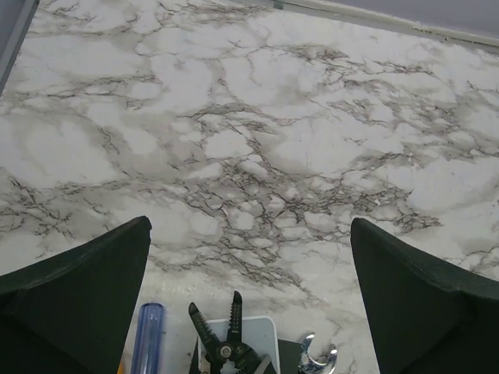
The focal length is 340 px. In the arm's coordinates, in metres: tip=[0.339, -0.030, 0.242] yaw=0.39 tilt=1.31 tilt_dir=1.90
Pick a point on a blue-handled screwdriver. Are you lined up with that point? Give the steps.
Blue-handled screwdriver: at (147, 341)
Going straight down, the gripper lands at: (216, 289)
Error right in the image ≈ -0.061 m
Error up in the image ≈ -0.048 m
Image right, in the arm's axes = (cos(yaw), sin(yaw)) = (cos(0.39), sin(0.39)) = (0.925, 0.380)
Image up, in the arm's axes = (-sin(yaw), cos(yaw)) = (-0.380, 0.925)
Move = error right * image right + error up * image up = -0.061 * (0.925, 0.380) + (-0.048) * (-0.380, 0.925) = (-0.038, -0.068) m
Goal = tip + move = (0.339, -0.030) + (-0.038, -0.068) = (0.301, -0.098) m
Length of the move = sqrt((-0.038)^2 + (-0.068)^2) = 0.078 m
Lined up (within 0.02 m)? 0.078 >= 0.02, so no
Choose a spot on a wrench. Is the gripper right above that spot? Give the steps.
Wrench: at (317, 370)
Going straight down, the gripper lands at: (216, 289)
Error right in the image ≈ 0.104 m
Error up in the image ≈ -0.076 m
Image right, in the arm's axes = (cos(yaw), sin(yaw)) = (cos(0.39), sin(0.39)) = (0.925, 0.380)
Image up, in the arm's axes = (-sin(yaw), cos(yaw)) = (-0.380, 0.925)
Move = error right * image right + error up * image up = 0.104 * (0.925, 0.380) + (-0.076) * (-0.380, 0.925) = (0.125, -0.031) m
Goal = tip + move = (0.339, -0.030) + (0.125, -0.031) = (0.464, -0.061) m
Length of the move = sqrt(0.125^2 + (-0.031)^2) = 0.129 m
Lined up (within 0.02 m)? 0.129 >= 0.02, so no
